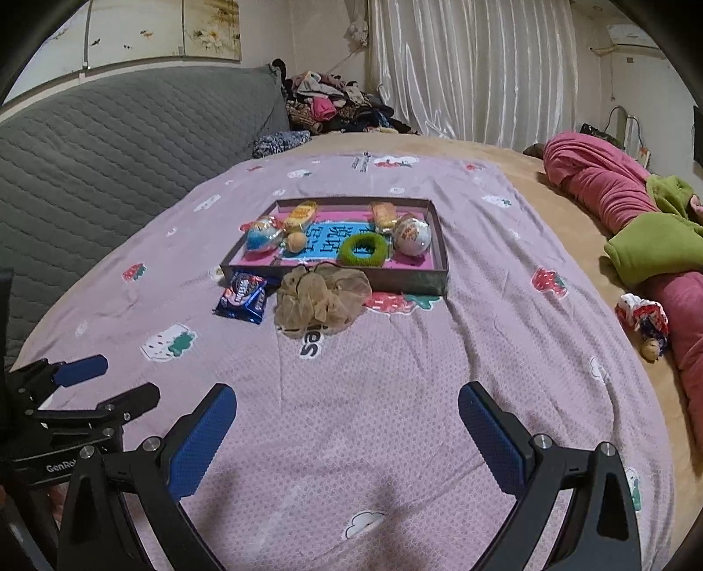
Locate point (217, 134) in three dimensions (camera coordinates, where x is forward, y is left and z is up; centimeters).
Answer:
(88.8, 57.1, 74.6)

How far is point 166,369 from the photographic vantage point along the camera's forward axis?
0.792ft

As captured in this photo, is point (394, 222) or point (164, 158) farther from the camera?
point (164, 158)

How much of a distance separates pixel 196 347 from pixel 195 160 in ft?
2.994

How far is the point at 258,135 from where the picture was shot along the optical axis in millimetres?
1165

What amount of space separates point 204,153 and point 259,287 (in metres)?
0.920

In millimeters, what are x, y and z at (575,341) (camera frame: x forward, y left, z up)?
(223, -255, -39)

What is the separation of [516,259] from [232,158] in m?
1.188

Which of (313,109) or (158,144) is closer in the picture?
(158,144)

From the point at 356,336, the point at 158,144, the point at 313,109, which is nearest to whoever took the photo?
the point at 356,336

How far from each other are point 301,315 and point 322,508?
178mm

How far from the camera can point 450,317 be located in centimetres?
28.2

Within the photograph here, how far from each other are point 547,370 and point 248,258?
0.426 m

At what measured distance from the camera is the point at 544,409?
0.576ft

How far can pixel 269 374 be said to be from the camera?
0.784ft

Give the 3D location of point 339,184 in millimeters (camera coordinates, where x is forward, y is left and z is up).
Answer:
(591, 22, 289)

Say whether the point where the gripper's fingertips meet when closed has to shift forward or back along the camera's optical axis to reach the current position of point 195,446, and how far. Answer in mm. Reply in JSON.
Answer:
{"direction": "back", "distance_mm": 58}

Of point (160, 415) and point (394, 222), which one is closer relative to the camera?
point (160, 415)

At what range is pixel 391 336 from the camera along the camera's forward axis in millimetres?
265

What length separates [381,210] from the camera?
1.424ft

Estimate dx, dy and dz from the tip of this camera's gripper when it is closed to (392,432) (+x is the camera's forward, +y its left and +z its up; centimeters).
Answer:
(5.7, -3.1, -5.8)

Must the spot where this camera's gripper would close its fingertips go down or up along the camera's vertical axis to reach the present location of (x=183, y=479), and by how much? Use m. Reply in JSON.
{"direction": "down", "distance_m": 0.017}

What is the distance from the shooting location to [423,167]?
2.293 ft

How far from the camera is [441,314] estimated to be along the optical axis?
0.289 m

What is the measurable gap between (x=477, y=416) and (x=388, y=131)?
204.3 centimetres

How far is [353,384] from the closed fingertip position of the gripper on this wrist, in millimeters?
99

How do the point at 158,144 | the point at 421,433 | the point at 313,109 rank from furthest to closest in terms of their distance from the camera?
the point at 313,109 > the point at 158,144 > the point at 421,433
